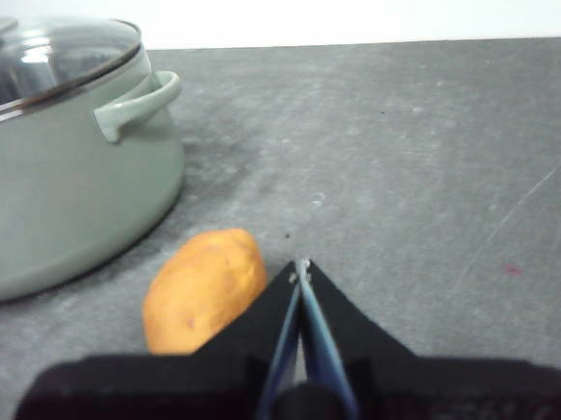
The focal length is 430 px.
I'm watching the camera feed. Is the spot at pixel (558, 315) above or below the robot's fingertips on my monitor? below
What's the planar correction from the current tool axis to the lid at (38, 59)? left 23.9 cm and up 3.9 cm
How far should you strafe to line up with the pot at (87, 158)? left 14.1 cm
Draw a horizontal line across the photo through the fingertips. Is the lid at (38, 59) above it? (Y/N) Y
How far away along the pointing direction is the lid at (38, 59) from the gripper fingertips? 29.8 cm
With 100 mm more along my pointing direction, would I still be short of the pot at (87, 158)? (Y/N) Y
